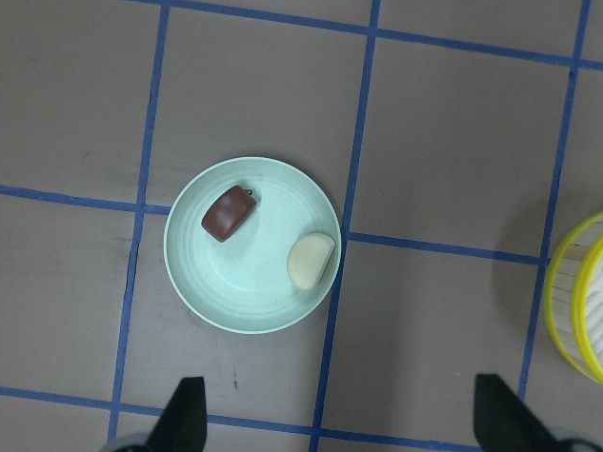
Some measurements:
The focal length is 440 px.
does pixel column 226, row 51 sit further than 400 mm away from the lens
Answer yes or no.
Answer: Yes.
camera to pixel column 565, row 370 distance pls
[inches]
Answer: It's about 20.9 in away.
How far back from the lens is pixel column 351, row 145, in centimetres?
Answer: Looks like 51.9 cm.
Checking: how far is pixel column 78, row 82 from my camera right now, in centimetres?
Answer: That's 51.2 cm.
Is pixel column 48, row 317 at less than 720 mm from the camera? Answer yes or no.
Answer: Yes.
